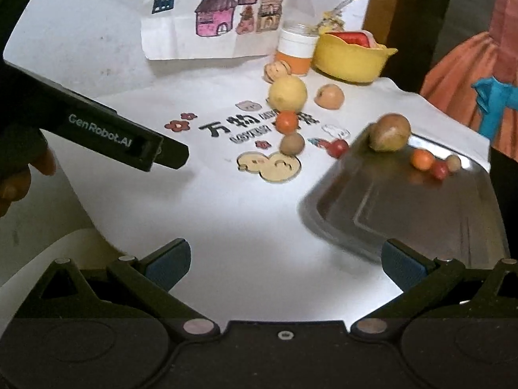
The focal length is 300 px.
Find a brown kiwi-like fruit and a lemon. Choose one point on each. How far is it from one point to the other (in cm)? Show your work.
Brown kiwi-like fruit: at (292, 144), depth ≈ 32.5 cm
Lemon: at (287, 93), depth ≈ 40.3 cm
Offset across the image ≈ 7.8 cm
Depth offset = 40.3 − 32.5 = 7.8 cm
Distance = √(offset across the image² + depth offset²) = √(7.8² + 7.8²) = 11.0 cm
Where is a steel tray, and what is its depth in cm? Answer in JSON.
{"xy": [401, 213], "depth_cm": 28.1}
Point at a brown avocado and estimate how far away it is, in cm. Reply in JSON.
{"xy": [390, 131], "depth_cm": 36.9}
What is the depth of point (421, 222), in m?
0.273
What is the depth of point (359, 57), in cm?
58.9
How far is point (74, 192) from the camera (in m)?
0.216
